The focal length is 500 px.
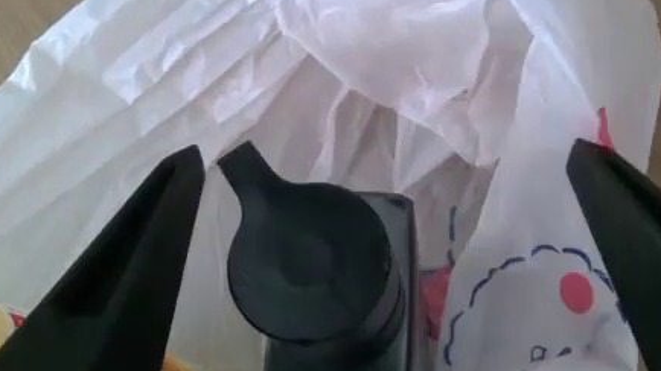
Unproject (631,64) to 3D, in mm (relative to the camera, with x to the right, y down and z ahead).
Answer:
(76, -30, 123)

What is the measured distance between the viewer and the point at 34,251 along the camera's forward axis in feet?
0.738

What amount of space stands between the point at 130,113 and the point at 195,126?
0.030 meters

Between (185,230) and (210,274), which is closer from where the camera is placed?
(185,230)

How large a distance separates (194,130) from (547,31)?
0.175m

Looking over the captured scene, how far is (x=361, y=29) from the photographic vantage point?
0.674 feet

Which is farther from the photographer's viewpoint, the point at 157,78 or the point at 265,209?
the point at 157,78

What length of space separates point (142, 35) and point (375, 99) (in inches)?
4.17

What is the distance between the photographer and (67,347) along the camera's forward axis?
0.237ft

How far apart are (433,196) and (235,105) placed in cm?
10.4

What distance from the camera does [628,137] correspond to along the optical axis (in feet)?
0.382

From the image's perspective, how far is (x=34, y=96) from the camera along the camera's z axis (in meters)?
0.224

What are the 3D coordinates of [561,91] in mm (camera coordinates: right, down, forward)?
(52, -21, 112)

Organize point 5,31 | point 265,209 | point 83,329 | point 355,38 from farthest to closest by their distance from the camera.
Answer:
1. point 5,31
2. point 355,38
3. point 265,209
4. point 83,329

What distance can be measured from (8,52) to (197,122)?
0.197m

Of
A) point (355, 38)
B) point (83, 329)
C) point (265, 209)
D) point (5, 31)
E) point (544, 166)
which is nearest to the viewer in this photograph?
point (83, 329)

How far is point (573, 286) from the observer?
12.1 cm

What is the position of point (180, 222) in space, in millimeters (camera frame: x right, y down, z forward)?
(-31, 8, 106)

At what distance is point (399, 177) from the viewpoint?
0.774 feet

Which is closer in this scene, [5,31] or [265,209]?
[265,209]

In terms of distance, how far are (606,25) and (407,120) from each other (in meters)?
0.120

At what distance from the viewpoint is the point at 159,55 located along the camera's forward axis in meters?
0.225

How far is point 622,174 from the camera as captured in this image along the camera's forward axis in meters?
0.103
